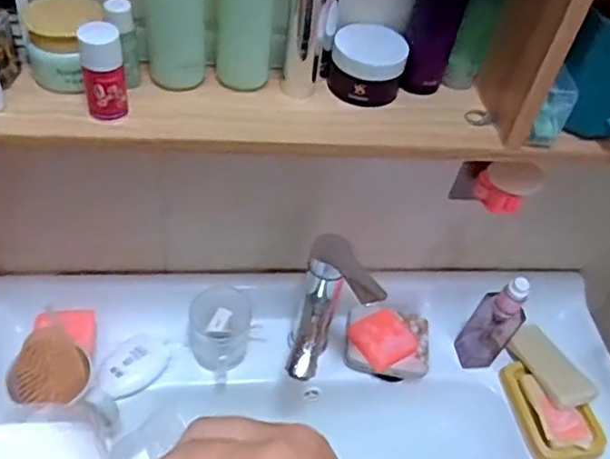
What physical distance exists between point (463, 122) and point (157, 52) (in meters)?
0.270

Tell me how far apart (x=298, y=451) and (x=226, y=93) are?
363 mm

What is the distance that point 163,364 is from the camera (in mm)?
744

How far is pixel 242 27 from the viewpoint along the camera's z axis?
49.6cm

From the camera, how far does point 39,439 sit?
24.8 centimetres

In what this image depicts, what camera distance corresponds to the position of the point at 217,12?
48.6 centimetres

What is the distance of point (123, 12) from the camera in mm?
468

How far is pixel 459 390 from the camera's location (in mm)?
830

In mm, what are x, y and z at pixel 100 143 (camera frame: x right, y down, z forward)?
(-159, -67, 475)

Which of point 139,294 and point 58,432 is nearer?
point 58,432

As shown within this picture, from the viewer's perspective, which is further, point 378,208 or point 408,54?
point 378,208

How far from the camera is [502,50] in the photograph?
51.3 cm

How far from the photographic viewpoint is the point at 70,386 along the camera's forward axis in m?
0.641

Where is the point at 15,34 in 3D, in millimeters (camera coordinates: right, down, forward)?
(-235, -158, 496)

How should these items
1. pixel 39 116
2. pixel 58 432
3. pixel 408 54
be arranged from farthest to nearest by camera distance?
pixel 408 54 → pixel 39 116 → pixel 58 432

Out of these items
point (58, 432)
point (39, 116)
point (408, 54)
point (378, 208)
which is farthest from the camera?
point (378, 208)

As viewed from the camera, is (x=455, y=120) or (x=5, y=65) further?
(x=455, y=120)

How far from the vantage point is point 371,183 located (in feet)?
2.511

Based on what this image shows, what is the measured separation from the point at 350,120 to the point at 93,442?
0.366 m

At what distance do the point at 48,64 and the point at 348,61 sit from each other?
0.239 metres

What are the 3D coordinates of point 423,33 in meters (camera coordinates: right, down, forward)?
(0.102, -0.169, 0.526)

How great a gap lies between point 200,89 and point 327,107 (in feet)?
0.369

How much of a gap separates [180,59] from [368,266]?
17.17 inches
